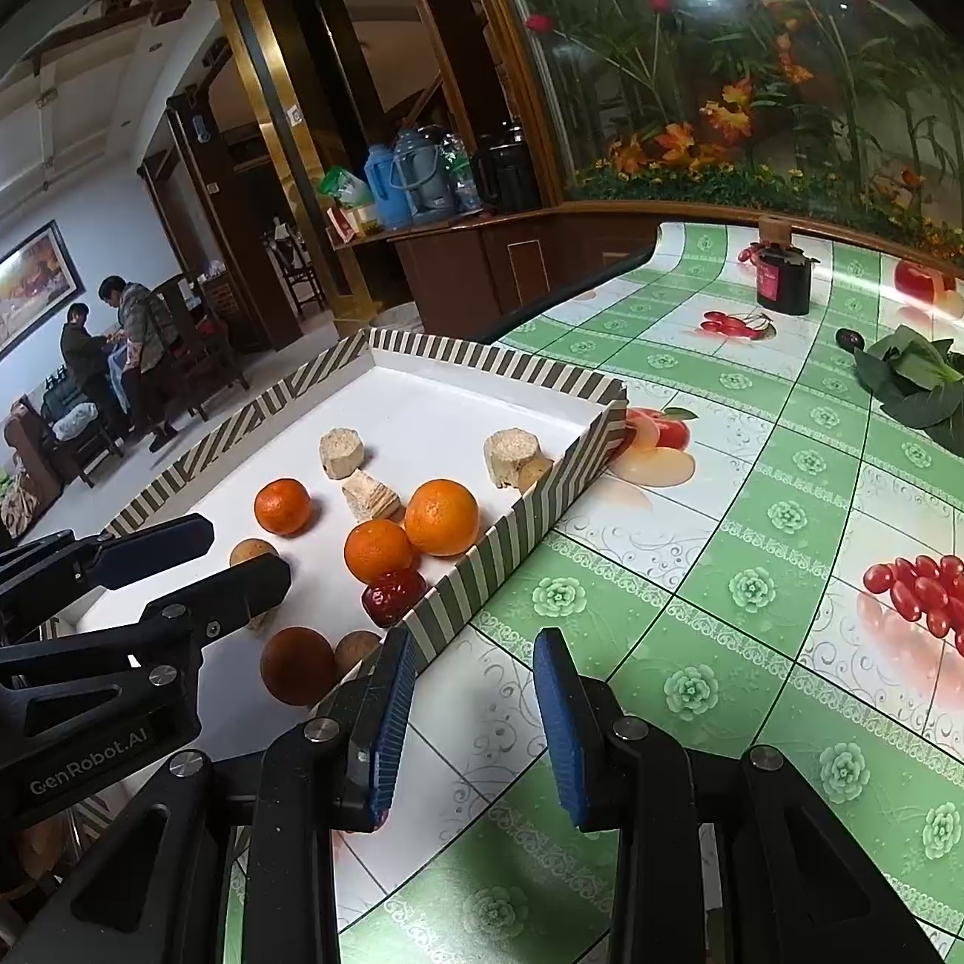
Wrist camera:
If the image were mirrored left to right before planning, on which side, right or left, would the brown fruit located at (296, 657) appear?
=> right
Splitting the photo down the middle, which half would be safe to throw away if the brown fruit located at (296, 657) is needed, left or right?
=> right
